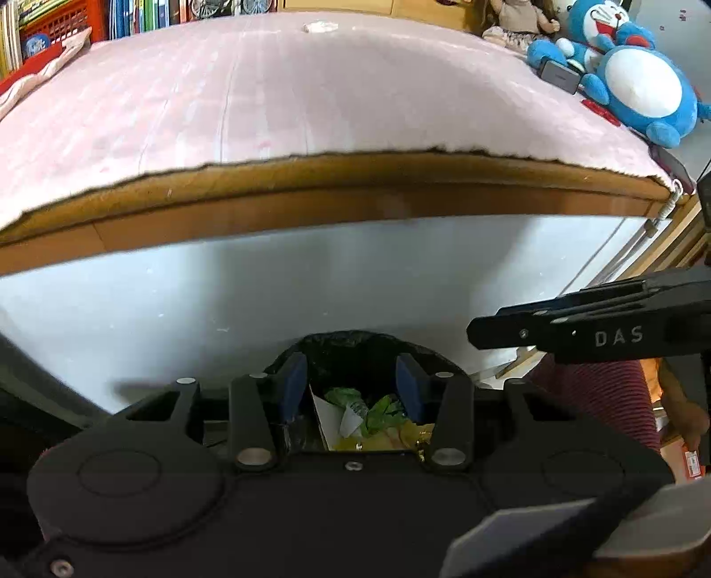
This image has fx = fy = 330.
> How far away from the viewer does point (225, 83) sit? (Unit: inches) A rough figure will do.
Depth: 8 in.
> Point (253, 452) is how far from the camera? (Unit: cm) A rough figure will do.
The camera is 6 cm from point (253, 452).
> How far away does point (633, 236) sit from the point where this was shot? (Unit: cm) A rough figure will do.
Maybe 39 cm.
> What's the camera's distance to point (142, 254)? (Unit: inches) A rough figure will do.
Point (142, 254) sits about 9 in away.
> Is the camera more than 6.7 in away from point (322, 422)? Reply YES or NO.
YES
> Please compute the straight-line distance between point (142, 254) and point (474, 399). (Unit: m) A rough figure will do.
Approximately 0.25 m.
